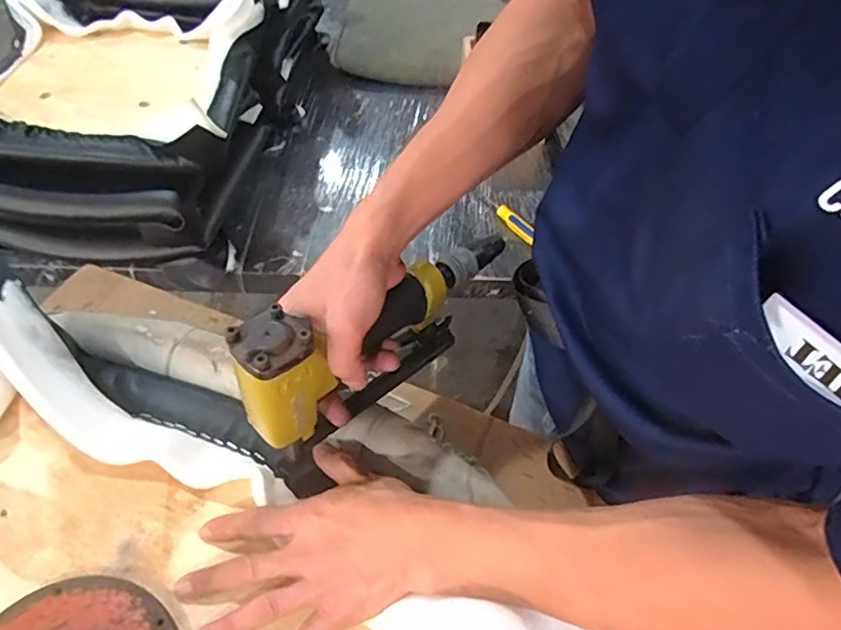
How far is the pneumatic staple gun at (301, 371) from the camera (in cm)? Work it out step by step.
Edges: (249, 425), (501, 237)
Real size ≈ 24.3 cm
Apparent size = sqrt((501 - 249)^2 + (425 - 237)^2) = 314 px
Focal length ≈ 570 px
Distance from the camera = focal length * real size / apparent size = 570 * 24.3 / 314 = 44.1 cm
